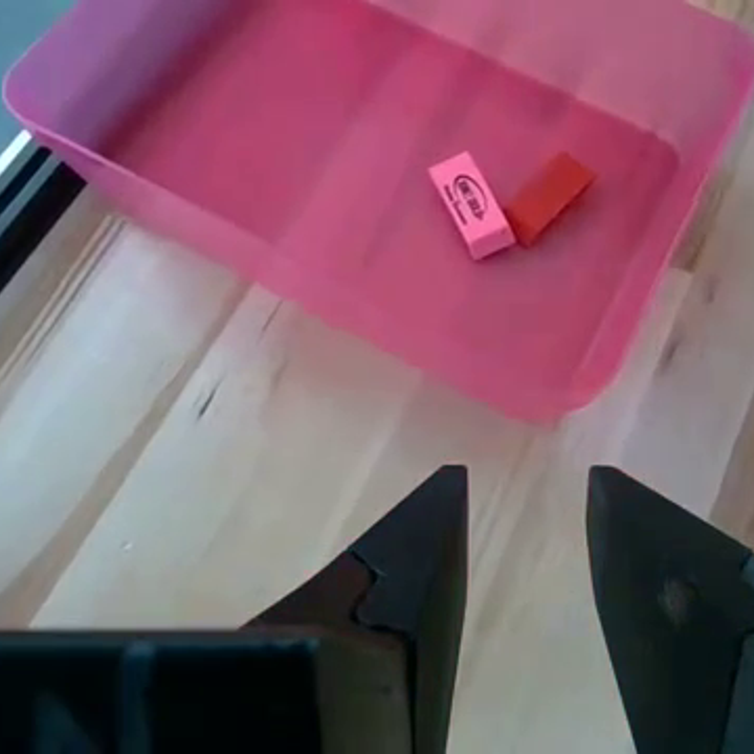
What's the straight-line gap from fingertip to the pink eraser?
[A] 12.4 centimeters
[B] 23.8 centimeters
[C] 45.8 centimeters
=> B
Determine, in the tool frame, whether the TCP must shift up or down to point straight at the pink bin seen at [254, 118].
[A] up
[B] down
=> A
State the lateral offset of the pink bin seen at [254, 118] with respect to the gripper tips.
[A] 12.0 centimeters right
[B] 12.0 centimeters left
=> B
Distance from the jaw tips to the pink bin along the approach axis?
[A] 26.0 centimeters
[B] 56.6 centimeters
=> A
